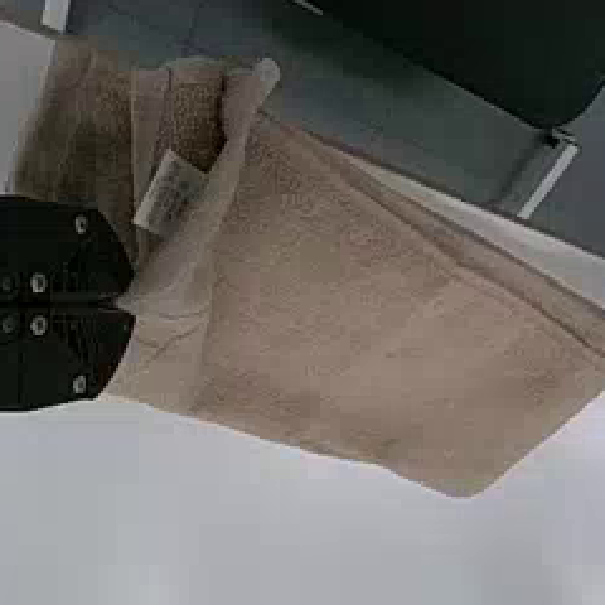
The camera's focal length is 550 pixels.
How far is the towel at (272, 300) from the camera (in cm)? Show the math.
Real size ≈ 17.2 cm
Edges: (187, 415), (366, 174)
Size in pixels = √((366 - 187)² + (415 - 174)²) = 300 px
Distance = focal length · real size / size in pixels = 550 · 17.2 / 300 = 31.5 cm
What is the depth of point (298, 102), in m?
1.05
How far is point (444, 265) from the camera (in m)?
0.30
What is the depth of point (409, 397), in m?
0.36
